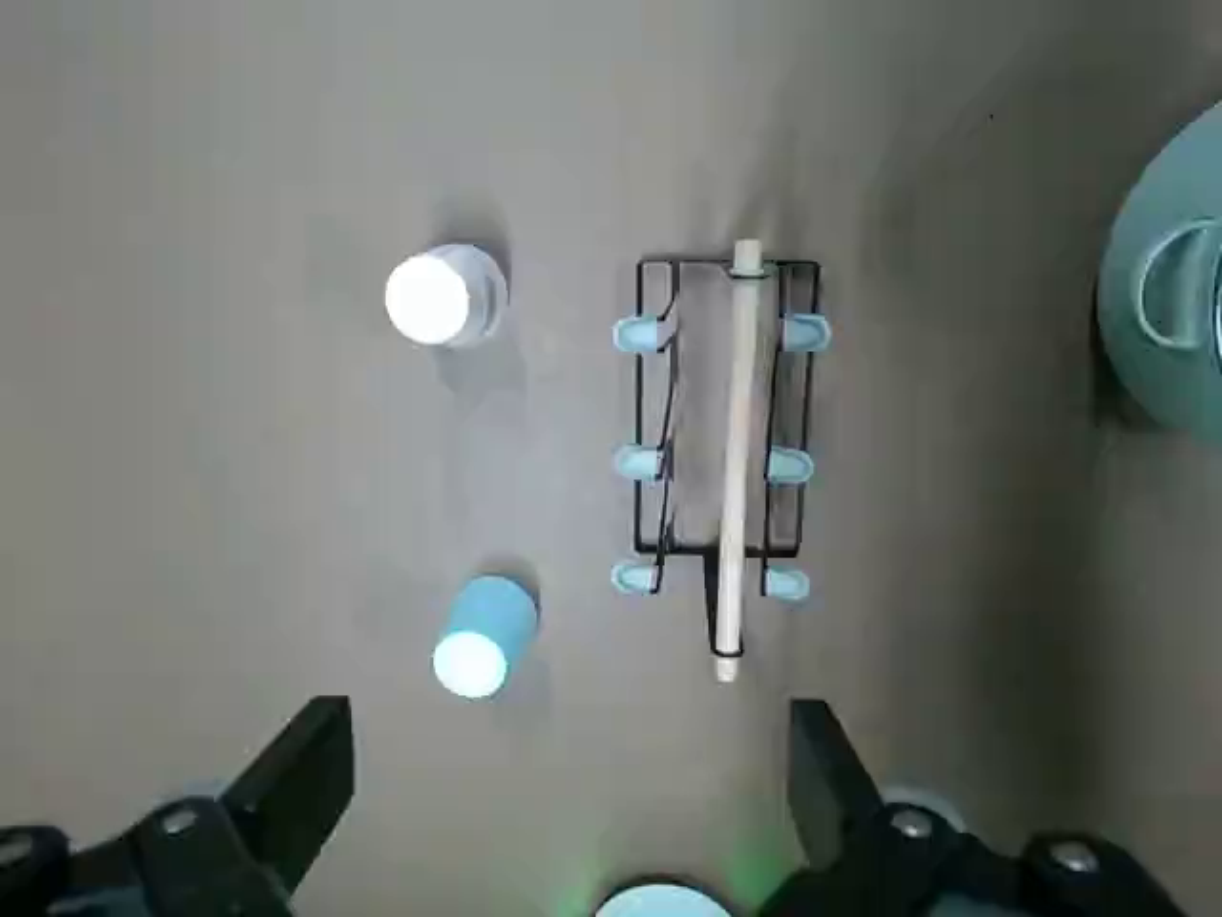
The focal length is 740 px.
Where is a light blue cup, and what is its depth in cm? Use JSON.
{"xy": [493, 616], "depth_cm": 56.8}
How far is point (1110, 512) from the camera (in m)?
0.572
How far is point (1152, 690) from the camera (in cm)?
60.6
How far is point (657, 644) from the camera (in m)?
0.633
